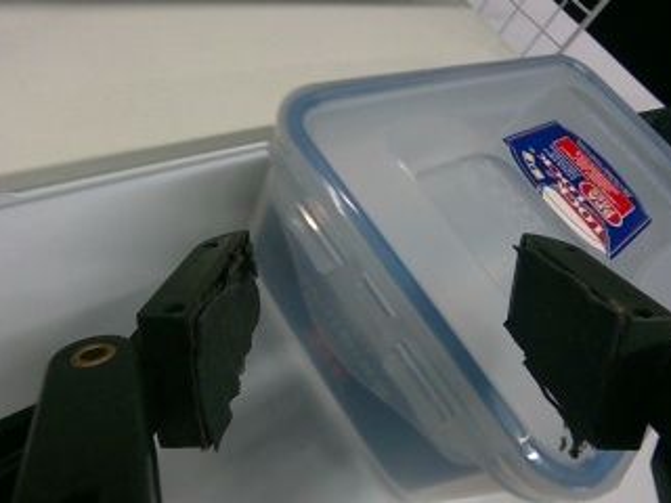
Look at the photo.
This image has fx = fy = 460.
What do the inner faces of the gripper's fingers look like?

They are dark with rough, torn-looking edges.

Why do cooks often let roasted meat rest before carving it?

Resting helps the meat hold on to its juices when it is cut.

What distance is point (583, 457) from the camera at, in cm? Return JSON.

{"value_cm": 10.1}

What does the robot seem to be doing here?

It seems to be reaching its gripper around a clear plastic container to grasp it.

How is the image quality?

Slightly soft and grainy

